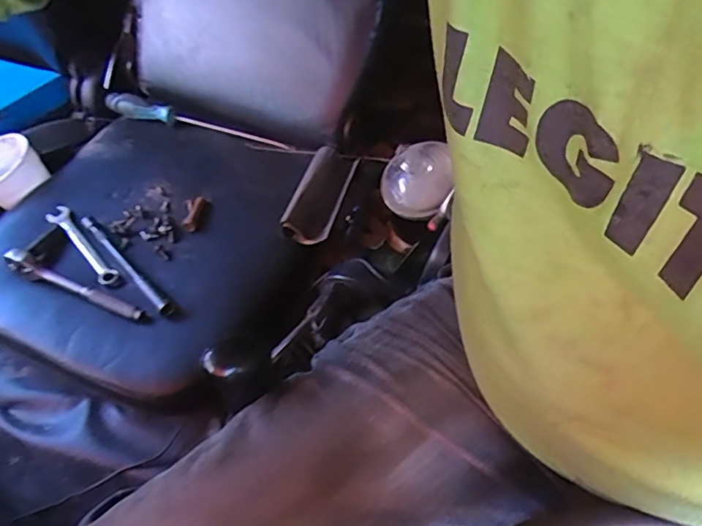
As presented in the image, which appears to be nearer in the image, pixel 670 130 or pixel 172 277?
pixel 670 130

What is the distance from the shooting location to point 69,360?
593 mm

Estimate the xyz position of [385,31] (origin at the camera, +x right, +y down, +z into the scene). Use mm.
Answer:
(45, -309, 725)

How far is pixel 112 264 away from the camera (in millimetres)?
675

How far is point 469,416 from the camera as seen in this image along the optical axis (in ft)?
1.28

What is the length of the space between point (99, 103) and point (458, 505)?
821mm

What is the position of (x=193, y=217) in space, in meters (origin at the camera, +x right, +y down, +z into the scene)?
(-0.207, -0.060, 0.715)

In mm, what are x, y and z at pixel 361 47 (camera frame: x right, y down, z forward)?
(14, -284, 715)

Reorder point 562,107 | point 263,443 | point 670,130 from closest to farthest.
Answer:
point 670,130
point 562,107
point 263,443

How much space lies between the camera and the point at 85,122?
2.806ft

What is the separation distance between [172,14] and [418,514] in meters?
0.75

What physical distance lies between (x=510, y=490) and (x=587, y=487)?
5.8 centimetres

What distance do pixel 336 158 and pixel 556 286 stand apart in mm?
522

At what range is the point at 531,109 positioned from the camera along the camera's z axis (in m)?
0.23

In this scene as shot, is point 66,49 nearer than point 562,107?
No

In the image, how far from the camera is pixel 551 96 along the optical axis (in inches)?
8.68

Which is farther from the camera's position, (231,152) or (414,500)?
(231,152)

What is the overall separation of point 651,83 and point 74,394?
0.68 meters

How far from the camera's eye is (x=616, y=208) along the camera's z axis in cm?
21.7

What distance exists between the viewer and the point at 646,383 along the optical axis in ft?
0.81

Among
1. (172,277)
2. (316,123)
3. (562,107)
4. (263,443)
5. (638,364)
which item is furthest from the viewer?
(316,123)

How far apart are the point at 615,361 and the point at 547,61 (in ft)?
0.46

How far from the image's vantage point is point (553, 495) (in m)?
0.40
